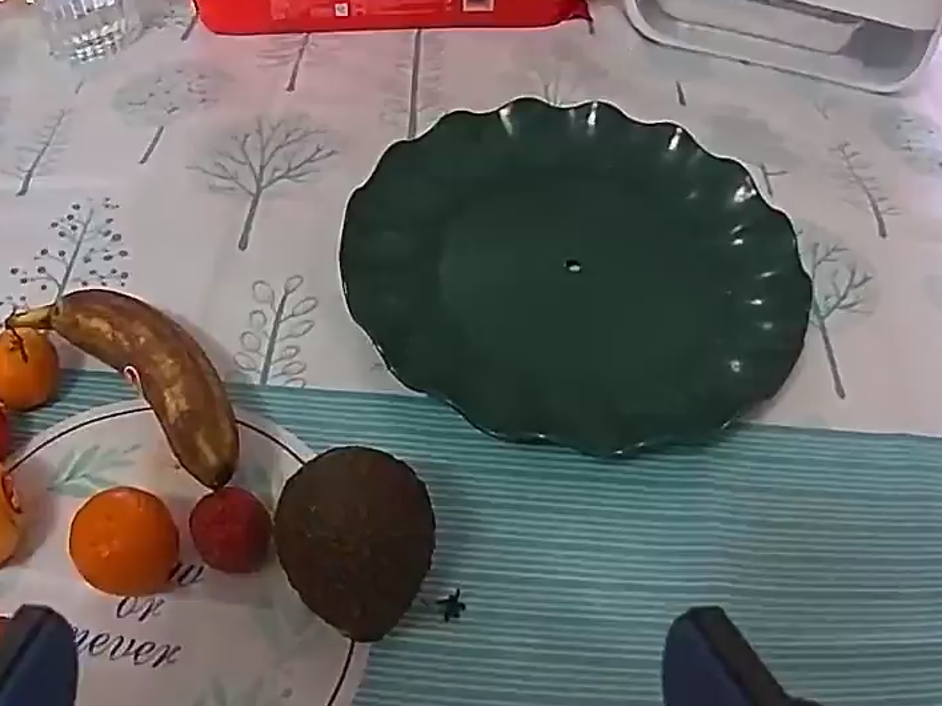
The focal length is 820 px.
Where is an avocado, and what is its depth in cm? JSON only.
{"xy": [355, 542], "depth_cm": 28.7}
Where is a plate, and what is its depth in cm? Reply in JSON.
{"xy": [574, 273], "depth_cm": 40.8}
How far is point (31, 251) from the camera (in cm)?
45.7
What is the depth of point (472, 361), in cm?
37.6
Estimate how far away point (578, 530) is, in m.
0.336
